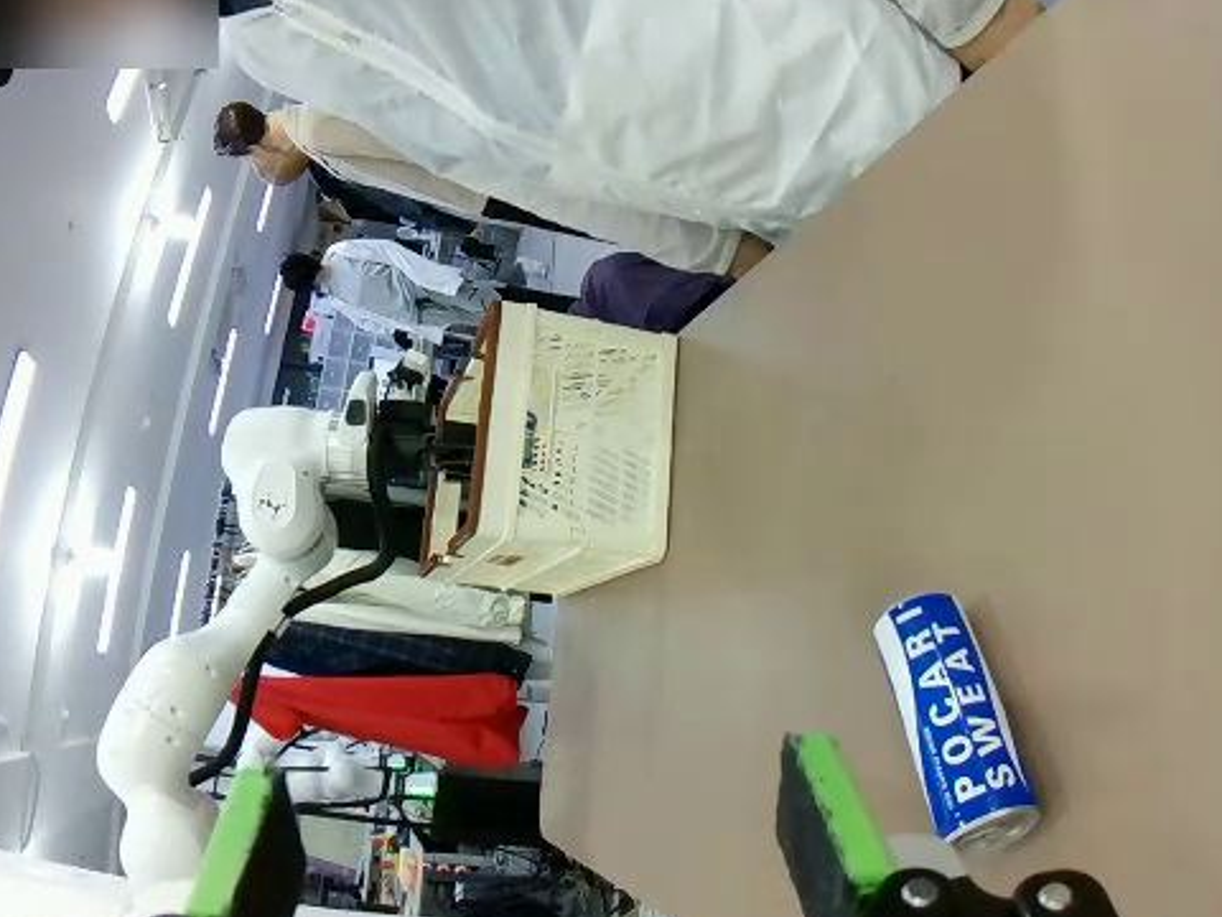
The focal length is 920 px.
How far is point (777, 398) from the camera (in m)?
0.740
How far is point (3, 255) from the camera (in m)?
3.096
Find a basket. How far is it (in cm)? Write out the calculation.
Pixel: (561, 510)
Opposite edges: (475, 442), (668, 464)
Apparent size = sqrt((668 - 475)^2 + (464 - 442)^2) = 194 px
Physical size ≈ 20.1 cm
Depth = focal length * physical size / apparent size = 920 * 20.1 / 194 = 95.3 cm
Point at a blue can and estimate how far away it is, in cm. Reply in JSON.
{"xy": [973, 778], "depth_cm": 38.4}
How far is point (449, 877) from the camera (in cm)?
364.8
